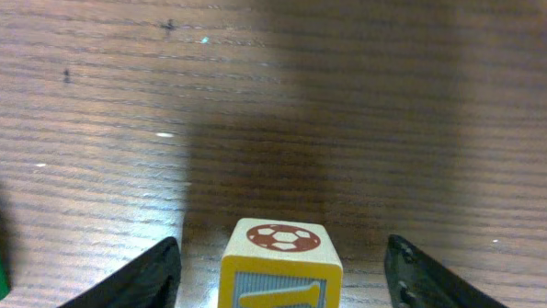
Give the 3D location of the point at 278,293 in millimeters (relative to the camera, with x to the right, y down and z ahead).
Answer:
(1, 34, 72)

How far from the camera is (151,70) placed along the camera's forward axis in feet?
0.326

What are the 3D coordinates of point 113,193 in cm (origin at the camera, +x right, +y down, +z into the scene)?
(-5.4, 1.3, 10.2)

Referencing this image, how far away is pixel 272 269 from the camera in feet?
0.235

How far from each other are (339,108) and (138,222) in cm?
7.8

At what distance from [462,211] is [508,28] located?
0.203 ft

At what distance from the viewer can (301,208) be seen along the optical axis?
0.100 m

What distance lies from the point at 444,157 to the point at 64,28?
133 mm

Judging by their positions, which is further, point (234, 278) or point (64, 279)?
point (64, 279)

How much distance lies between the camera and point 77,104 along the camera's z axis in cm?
10.0

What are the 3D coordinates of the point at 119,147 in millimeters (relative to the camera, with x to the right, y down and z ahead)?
(-52, -2, 101)

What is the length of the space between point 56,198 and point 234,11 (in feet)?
0.287

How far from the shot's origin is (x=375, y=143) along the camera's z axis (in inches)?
3.88

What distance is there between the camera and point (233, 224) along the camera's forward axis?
10.1cm

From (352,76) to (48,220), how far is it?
114 mm

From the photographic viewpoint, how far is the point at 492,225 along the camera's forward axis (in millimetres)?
99

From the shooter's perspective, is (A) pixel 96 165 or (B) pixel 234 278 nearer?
(B) pixel 234 278

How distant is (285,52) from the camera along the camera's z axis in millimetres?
97

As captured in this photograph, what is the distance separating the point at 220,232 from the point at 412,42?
0.293 feet

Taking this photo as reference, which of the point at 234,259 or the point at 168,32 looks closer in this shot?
the point at 234,259

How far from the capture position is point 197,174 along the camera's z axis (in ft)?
0.330
